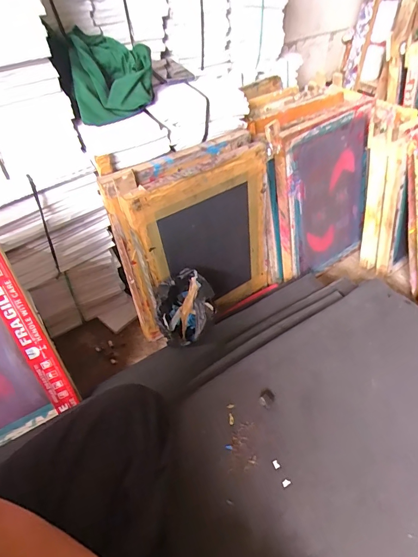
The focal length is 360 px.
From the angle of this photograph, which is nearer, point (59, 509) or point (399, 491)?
point (59, 509)

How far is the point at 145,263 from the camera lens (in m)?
0.791

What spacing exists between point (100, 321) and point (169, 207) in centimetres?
44.5

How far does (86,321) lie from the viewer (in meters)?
1.030

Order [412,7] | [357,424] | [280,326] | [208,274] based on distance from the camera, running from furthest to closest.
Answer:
1. [412,7]
2. [208,274]
3. [280,326]
4. [357,424]

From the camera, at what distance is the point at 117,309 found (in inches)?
41.63

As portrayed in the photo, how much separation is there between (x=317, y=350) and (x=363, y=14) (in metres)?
1.350

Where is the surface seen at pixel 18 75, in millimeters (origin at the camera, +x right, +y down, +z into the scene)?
(-326, -346, 616)

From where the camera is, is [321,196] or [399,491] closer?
[399,491]

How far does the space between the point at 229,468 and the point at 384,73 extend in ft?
4.965

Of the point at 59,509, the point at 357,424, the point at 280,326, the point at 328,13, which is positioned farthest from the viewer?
the point at 328,13

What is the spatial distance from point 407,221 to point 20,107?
3.112 feet

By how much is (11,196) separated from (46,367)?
35.5 cm

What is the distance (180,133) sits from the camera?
0.768 metres

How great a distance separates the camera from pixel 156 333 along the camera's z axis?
3.183ft

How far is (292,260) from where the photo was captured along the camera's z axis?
3.357 feet

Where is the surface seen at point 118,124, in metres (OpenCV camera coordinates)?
(-0.190, -0.324, 0.759)

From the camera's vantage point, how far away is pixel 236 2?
96.6 centimetres

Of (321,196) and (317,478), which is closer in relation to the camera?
(317,478)

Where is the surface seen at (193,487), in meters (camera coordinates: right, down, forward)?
(-0.026, 0.346, 0.595)

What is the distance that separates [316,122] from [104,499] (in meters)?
0.896

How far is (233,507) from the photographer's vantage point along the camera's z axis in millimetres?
579

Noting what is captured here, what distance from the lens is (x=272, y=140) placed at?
848 mm
